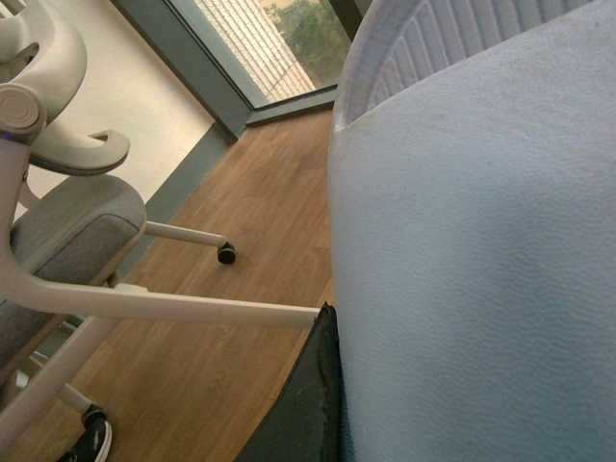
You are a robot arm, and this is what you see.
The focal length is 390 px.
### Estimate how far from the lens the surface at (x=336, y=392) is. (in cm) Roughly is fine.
7

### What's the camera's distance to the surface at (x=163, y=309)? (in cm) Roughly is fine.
47

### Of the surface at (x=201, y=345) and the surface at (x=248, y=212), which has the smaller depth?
surface at (x=201, y=345)

